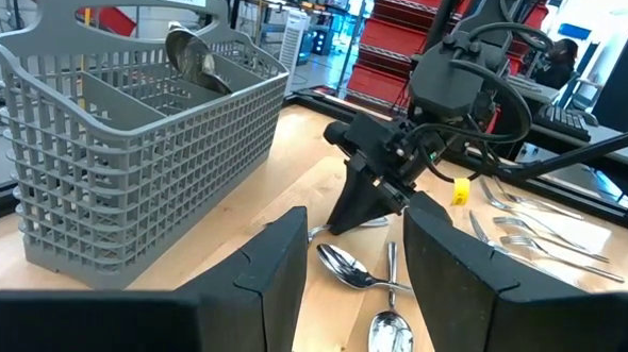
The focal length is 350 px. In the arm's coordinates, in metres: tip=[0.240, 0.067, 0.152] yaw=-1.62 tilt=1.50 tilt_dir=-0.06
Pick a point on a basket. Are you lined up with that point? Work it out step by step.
Basket: pixel (136, 146)
Going straight down, the gripper lands: below the picture
Error right in the picture ≈ -0.128 m
Error up in the picture ≈ 0.119 m
Picture right, in the arm's axes = (cos(yaw), sin(yaw)) = (cos(-1.62), sin(-1.62)) = (-0.049, -0.999)
Picture up, in the arm's axes = (-sin(yaw), cos(yaw)) = (0.999, -0.049)
Move = error right × picture right + error up × picture up = -0.128 × (-0.049, -0.999) + 0.119 × (0.999, -0.049) = (0.125, 0.122) m
Target = tip + move = (0.240, 0.067) + (0.125, 0.122) = (0.365, 0.189) m
Distance to move = √(0.125² + 0.122²) = 0.175 m
Lined up (within 0.02 m)? 0.175 ≥ 0.02, so no
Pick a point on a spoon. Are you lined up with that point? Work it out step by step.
Spoon: pixel (347, 268)
Going straight down, the gripper lands: below the picture
Error right in the picture ≈ 0.049 m
Error up in the picture ≈ 0.172 m
Picture right, in the arm's axes = (cos(yaw), sin(yaw)) = (cos(-1.62), sin(-1.62)) = (-0.049, -0.999)
Picture up, in the arm's axes = (-sin(yaw), cos(yaw)) = (0.999, -0.049)
Move = error right × picture right + error up × picture up = 0.049 × (-0.049, -0.999) + 0.172 × (0.999, -0.049) = (0.169, -0.057) m
Target = tip + move = (0.240, 0.067) + (0.169, -0.057) = (0.409, 0.010) m
Distance to move = √(0.169² + (-0.057)²) = 0.178 m
Lined up (within 0.02 m)? 0.178 ≥ 0.02, so no
